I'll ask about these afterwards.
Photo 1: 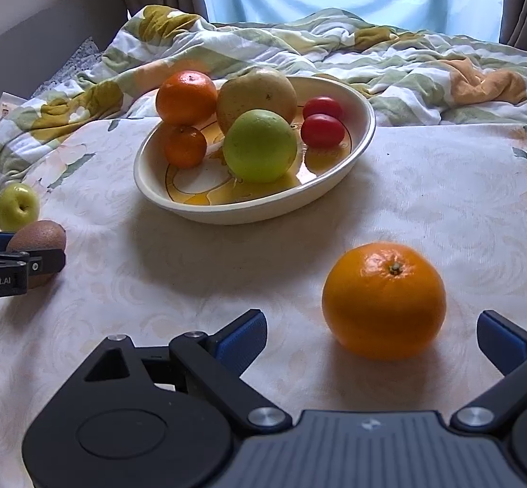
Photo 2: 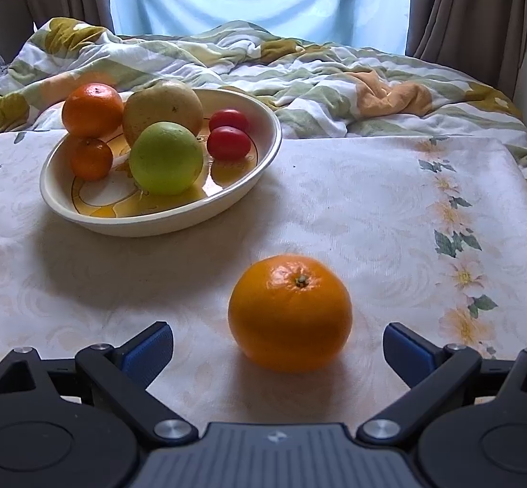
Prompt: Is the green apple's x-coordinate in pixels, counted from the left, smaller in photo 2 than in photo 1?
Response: yes

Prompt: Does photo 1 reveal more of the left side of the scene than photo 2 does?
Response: yes

